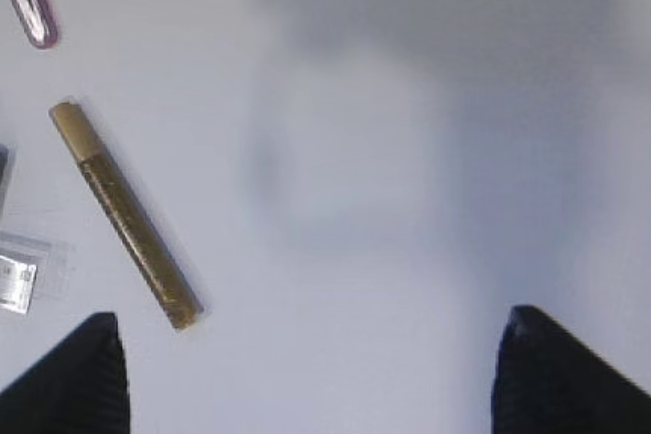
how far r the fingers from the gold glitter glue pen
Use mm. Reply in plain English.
The separation between the fingertips and the gold glitter glue pen measures 267mm.
